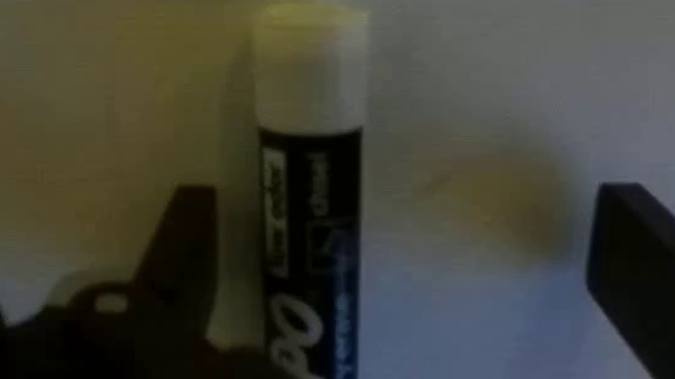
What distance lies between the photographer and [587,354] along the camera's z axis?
0.19 meters

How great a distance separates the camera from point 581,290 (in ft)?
0.59

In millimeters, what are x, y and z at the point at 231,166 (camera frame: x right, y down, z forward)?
(-19, -4, 158)

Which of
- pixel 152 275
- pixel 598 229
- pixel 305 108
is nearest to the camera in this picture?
pixel 152 275

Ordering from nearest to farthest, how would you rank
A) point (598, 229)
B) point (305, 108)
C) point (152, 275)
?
point (152, 275) < point (305, 108) < point (598, 229)

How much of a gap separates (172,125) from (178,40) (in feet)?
0.05

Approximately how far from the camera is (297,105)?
0.15 meters

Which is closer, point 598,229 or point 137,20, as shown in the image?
point 137,20

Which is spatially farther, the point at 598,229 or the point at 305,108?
the point at 598,229

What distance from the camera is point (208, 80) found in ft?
0.50

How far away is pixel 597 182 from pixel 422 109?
0.120ft

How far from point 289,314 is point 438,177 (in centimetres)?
3.6

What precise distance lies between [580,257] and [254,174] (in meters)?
0.06

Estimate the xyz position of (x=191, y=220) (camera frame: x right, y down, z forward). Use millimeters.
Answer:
(-23, 5, 143)

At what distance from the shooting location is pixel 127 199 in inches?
6.13

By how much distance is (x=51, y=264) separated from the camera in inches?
6.18

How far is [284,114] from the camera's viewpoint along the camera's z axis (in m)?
0.15

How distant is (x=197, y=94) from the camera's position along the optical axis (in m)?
0.15

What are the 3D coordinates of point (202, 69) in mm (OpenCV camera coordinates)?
(-23, -20, 151)

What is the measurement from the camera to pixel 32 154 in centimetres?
15.0

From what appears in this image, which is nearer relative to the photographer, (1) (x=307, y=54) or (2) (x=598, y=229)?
(1) (x=307, y=54)

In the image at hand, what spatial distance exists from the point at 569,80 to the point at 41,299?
101mm
